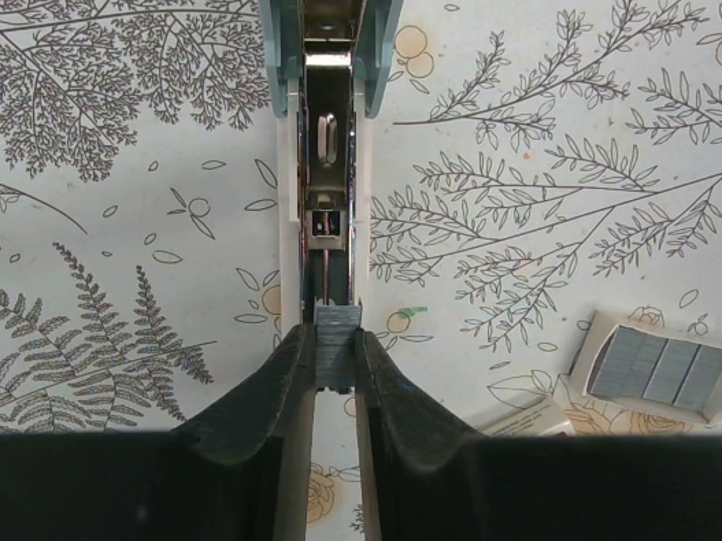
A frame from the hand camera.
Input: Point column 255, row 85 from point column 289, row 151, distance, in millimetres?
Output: 23
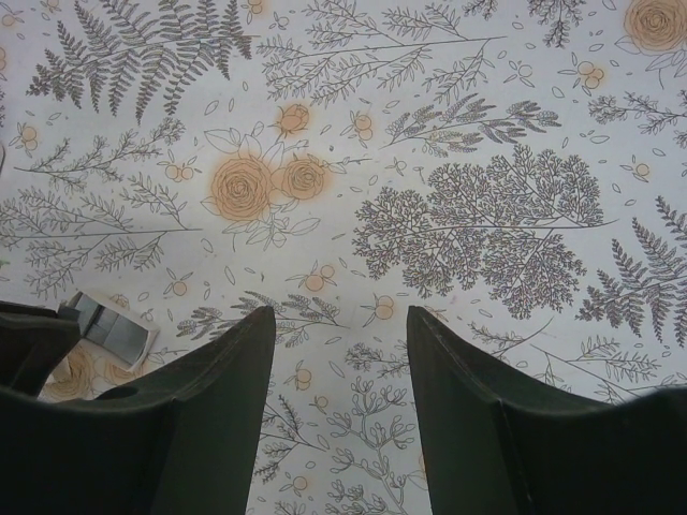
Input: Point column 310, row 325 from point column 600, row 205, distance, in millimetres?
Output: 195
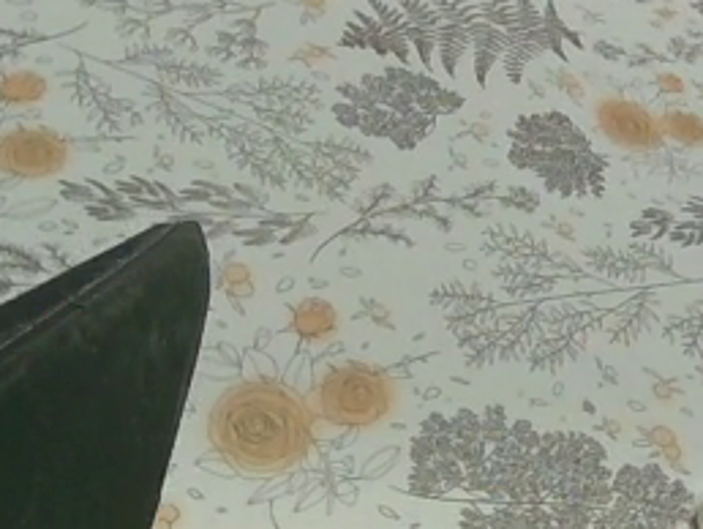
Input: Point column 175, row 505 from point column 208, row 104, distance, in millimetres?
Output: 202
